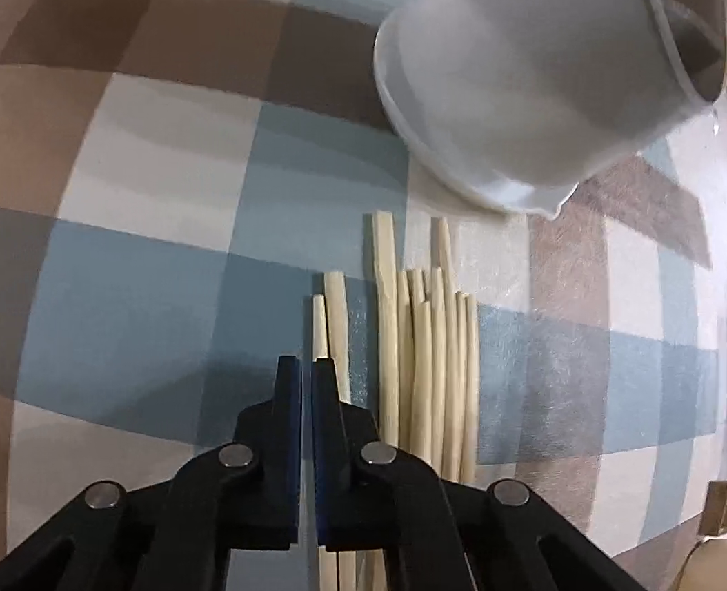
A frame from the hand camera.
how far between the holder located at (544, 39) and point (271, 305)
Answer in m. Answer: 0.128 m
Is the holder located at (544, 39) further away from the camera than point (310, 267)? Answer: No
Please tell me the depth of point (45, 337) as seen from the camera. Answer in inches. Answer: 4.7 in
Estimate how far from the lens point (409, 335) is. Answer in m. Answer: 0.168 m
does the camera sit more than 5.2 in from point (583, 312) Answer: Yes
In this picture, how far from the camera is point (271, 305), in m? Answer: 0.151 m
